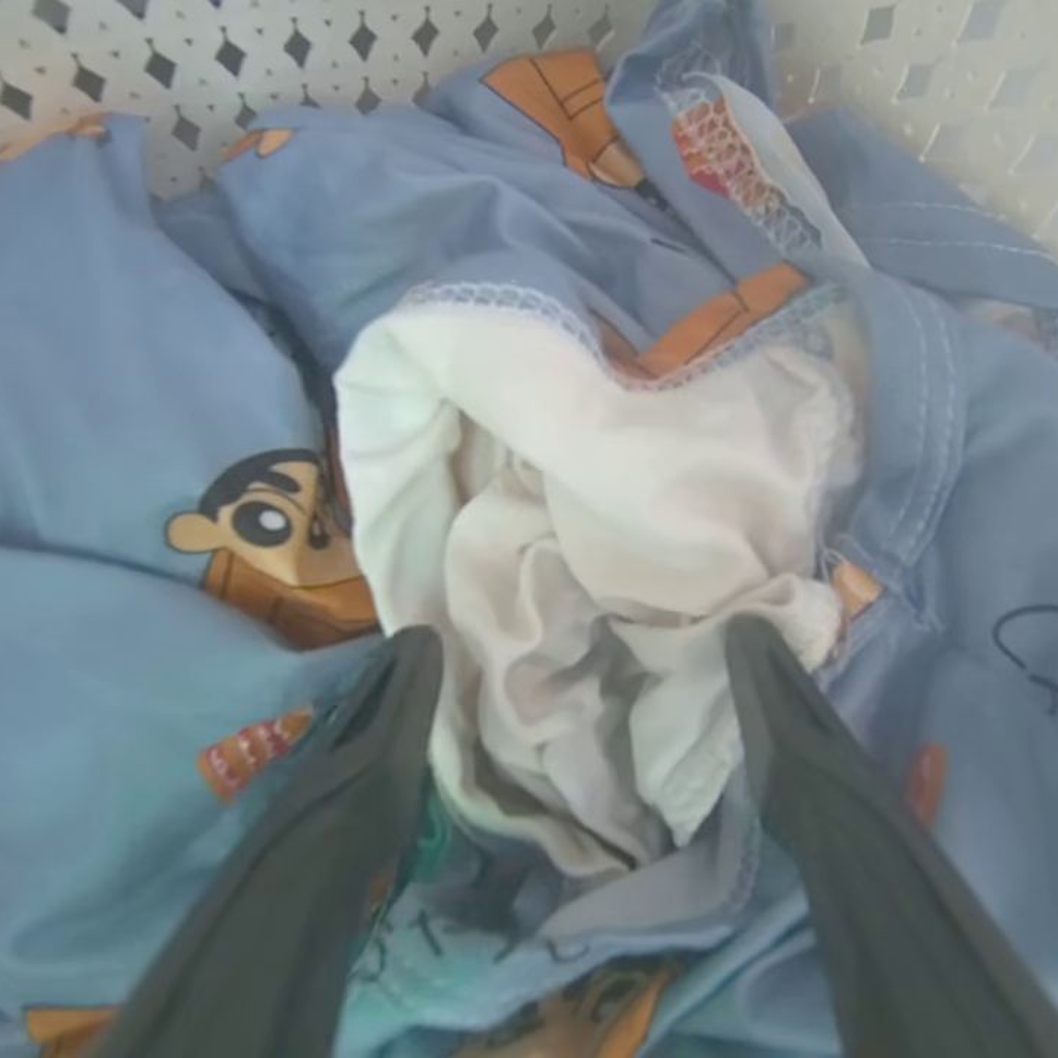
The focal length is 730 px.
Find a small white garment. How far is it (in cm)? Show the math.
Pixel: (588, 512)
Edge pixels: (550, 856), (602, 365)
Size in pixels = sqrt((602 - 550)^2 + (856 - 365)^2) = 494 px
True size ≈ 6.4 cm
Distance = focal length * true size / size in pixels = 730 * 6.4 / 494 = 9.5 cm
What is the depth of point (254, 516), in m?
0.107
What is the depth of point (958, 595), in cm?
9.9
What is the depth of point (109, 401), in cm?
10.3
